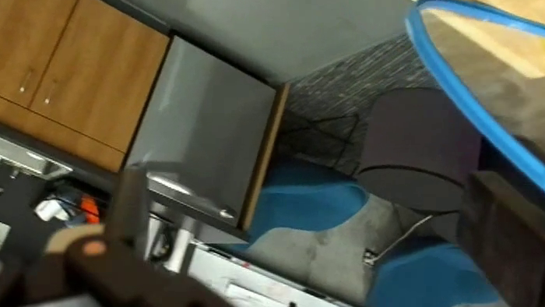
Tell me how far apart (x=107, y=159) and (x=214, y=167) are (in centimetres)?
50.4

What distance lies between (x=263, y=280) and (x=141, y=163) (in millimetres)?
1269

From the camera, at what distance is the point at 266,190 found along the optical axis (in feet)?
9.997

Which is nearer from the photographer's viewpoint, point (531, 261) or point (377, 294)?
point (531, 261)

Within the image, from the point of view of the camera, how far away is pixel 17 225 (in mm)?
2783

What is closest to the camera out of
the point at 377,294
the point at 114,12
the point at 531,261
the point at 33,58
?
the point at 531,261

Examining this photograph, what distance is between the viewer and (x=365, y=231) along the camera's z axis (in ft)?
12.261

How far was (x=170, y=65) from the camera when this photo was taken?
2.667 m

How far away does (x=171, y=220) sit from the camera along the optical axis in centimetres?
275.6

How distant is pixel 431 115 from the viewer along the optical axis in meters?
2.580

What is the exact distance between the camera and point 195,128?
267.4 centimetres

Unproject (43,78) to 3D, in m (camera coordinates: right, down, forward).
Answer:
(-1.005, -0.329, 2.394)

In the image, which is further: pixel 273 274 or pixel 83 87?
pixel 273 274

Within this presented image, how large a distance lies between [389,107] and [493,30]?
6.924 feet

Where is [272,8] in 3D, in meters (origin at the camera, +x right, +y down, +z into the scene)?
(-0.001, -0.603, 2.364)

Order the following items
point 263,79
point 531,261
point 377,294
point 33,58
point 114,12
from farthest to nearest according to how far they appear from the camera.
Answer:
point 377,294
point 263,79
point 114,12
point 33,58
point 531,261

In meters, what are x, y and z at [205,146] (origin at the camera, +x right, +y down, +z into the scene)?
(-0.317, -0.035, 2.683)

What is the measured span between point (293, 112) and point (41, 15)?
56.25 inches

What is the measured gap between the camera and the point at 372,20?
2.266m

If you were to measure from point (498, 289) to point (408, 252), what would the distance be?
318.4 centimetres

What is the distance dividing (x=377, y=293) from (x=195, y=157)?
1410 mm

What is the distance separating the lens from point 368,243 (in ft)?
12.246
